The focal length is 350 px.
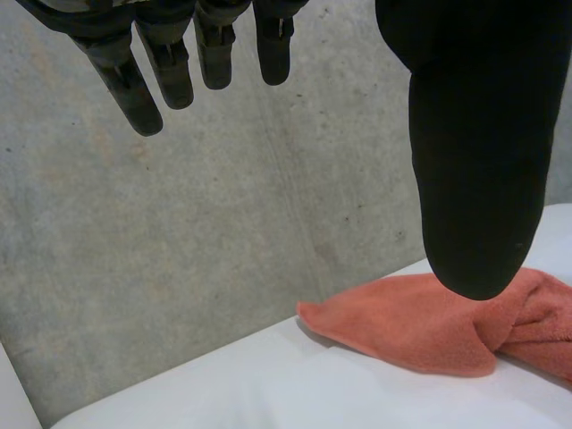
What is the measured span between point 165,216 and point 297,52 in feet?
1.361

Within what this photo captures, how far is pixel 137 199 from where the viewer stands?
25.20 inches

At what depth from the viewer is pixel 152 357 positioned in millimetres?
667

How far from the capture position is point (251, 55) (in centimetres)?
67.7

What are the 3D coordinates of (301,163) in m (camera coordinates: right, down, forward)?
(0.030, -0.111, 0.719)

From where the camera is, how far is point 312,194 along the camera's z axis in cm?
73.0

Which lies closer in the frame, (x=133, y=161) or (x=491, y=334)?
(x=491, y=334)

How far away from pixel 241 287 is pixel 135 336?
0.217 m

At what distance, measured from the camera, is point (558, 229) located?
74.2 centimetres

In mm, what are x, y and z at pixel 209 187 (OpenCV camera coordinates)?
(-148, -58, 673)

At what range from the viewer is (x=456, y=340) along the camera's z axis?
43.1 centimetres

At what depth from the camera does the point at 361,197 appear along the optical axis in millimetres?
760

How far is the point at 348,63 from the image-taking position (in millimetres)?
731

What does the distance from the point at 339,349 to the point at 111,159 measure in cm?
51.1

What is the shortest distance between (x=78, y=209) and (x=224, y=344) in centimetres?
37.3

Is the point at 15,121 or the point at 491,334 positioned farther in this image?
the point at 15,121

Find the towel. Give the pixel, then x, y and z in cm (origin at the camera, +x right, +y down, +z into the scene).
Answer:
(421,327), at (18.5, 15.1, 47.9)
